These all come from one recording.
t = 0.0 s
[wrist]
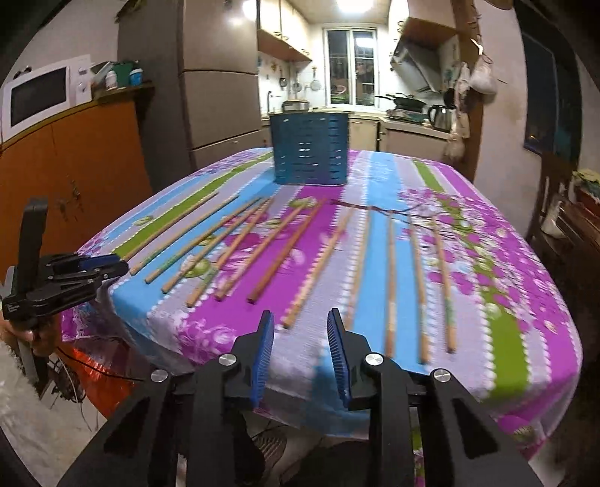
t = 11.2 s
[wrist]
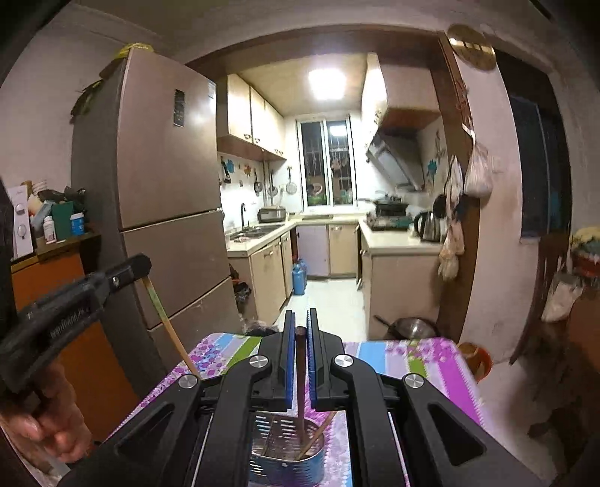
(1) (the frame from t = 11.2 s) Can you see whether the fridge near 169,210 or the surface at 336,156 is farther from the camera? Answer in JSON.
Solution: {"estimate": "surface at 336,156"}
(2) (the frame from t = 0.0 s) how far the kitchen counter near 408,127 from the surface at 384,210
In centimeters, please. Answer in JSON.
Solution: {"estimate_cm": 138.3}
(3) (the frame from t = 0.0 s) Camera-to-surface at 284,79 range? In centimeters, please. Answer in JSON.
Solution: {"estimate_cm": 256.2}
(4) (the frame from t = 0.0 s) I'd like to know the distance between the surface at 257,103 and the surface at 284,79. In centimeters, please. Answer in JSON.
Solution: {"estimate_cm": 219.4}
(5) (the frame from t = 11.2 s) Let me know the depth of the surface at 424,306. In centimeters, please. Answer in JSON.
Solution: {"estimate_cm": 139.5}
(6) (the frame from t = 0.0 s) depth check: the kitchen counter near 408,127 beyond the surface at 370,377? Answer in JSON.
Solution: {"estimate": true}
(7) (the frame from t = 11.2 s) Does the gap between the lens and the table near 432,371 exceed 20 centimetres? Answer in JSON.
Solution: {"estimate": true}
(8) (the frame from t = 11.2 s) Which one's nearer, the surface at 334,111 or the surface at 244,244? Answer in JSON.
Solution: {"estimate": "surface at 244,244"}
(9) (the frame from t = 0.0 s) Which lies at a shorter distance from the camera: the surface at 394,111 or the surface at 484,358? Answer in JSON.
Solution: {"estimate": "surface at 484,358"}
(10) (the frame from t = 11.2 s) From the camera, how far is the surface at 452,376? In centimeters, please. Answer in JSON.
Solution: {"estimate_cm": 40.8}
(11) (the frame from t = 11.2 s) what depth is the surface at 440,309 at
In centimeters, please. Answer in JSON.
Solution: {"estimate_cm": 136.1}
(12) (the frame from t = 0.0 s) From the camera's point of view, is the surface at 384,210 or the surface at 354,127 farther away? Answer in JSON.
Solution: {"estimate": "surface at 354,127"}
